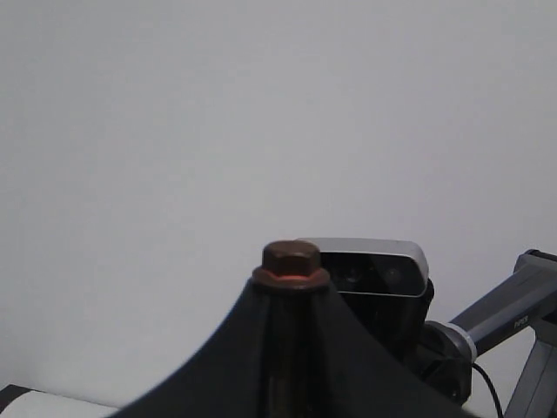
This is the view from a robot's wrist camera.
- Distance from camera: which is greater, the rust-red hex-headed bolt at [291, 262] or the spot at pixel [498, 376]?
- The spot at pixel [498, 376].
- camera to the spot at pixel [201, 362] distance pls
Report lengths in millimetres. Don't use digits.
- Seventy-six millimetres.
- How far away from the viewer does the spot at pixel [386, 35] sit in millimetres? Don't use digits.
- Five hundred seventy-two millimetres.
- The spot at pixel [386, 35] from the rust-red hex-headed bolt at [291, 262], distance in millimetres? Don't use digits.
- Five hundred thirty-four millimetres.
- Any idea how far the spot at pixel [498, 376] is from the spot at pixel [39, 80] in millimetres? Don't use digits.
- Seven hundred ninety-four millimetres.
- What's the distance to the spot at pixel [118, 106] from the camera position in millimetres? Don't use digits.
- Six hundred twenty-five millimetres.
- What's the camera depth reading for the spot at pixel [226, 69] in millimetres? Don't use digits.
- Six hundred millimetres.
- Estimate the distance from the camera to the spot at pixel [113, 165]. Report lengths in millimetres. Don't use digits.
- Six hundred forty-seven millimetres.
